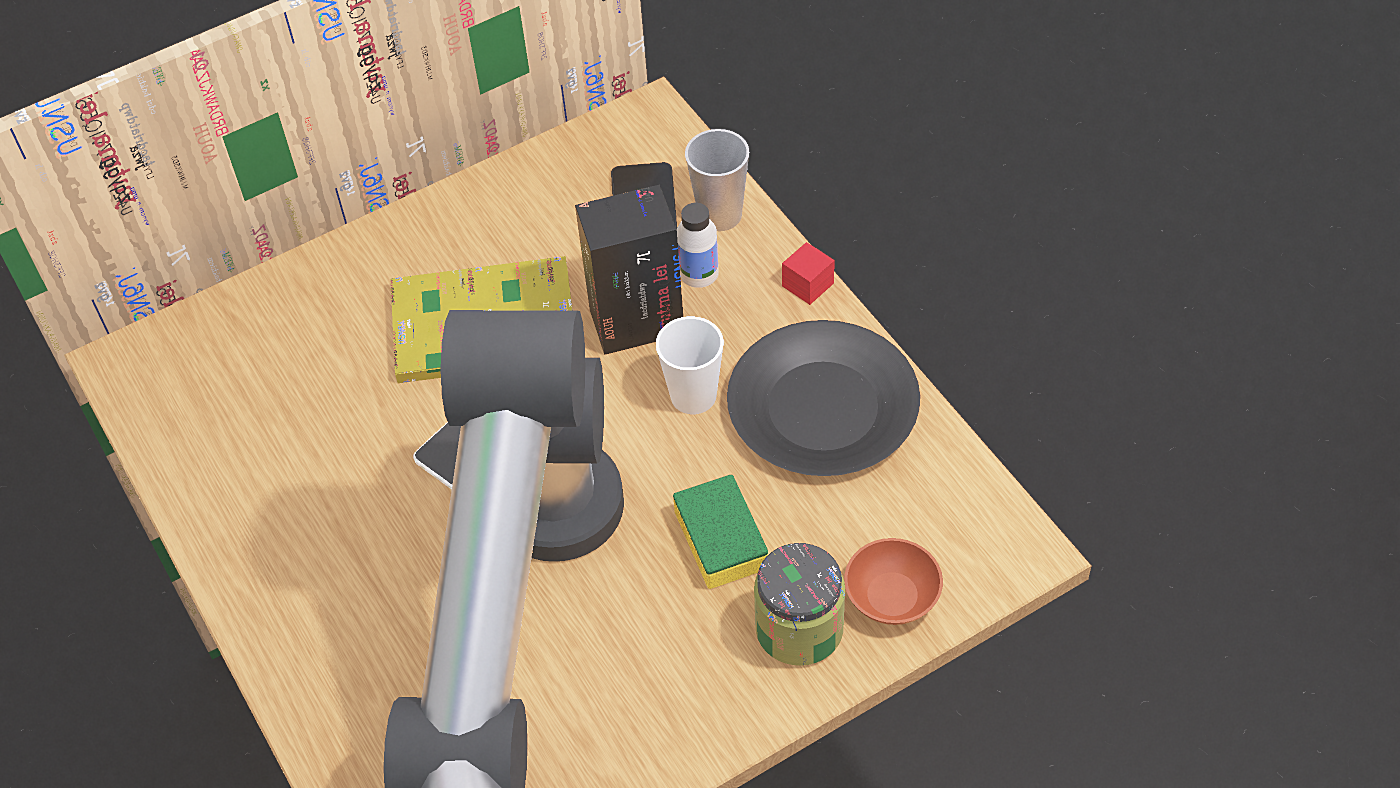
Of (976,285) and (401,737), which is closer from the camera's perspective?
(401,737)

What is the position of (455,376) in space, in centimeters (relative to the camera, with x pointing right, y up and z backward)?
(-20.5, 1.5, -159.3)

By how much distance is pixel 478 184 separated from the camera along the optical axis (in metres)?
2.205

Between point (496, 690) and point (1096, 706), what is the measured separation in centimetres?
125.2

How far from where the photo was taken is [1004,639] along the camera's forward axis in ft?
8.922

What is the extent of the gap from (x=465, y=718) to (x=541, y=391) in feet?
0.968

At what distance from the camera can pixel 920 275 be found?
122.95 inches

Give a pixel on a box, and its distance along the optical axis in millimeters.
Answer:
(630, 266), 1947 millimeters

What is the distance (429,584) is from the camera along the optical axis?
1.889 meters

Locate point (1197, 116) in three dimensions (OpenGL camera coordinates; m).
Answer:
(0.866, 0.483, -3.308)

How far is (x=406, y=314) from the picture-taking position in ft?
6.801

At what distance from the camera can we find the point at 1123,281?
3098mm

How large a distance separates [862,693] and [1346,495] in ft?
4.349

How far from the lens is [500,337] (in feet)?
5.240

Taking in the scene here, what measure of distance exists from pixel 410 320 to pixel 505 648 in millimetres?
538

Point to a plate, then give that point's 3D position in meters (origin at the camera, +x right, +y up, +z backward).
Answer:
(823,398), at (0.130, -0.005, -1.999)

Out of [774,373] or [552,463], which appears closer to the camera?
[552,463]

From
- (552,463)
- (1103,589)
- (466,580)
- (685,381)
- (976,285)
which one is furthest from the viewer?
(976,285)

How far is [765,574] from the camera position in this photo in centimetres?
176.7
